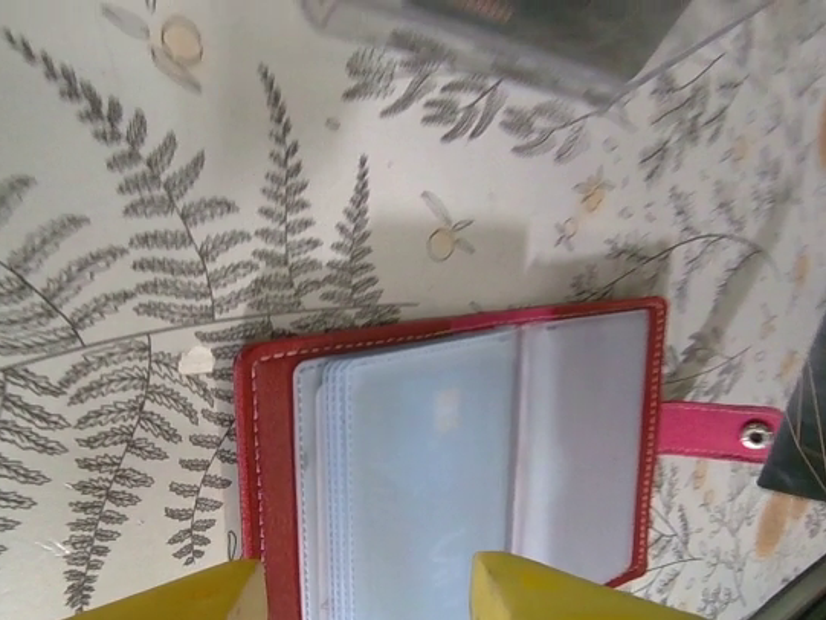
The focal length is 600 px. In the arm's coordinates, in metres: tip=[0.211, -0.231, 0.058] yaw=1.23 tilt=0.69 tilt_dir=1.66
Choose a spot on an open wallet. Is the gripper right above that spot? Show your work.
Open wallet: pixel (258, 458)
Spot straight below the gripper: (259, 509)
Offset right in the image ≈ 0.001 m
Offset up in the image ≈ 0.011 m
Image right, in the arm's axes = (cos(yaw), sin(yaw)) = (cos(1.23), sin(1.23)) = (0.334, 0.942)
Image up, in the arm's axes = (-sin(yaw), cos(yaw)) = (-0.942, 0.334)
Move = offset right × image right + offset up × image up = 0.001 × (0.334, 0.942) + 0.011 × (-0.942, 0.334) = (-0.010, 0.005) m
New position = tip + move = (0.211, -0.231) + (-0.010, 0.005) = (0.201, -0.226) m
Distance to move = √((-0.010)² + 0.005²) = 0.011 m
Lined up (within 0.02 m)? 0.011 < 0.02, so yes
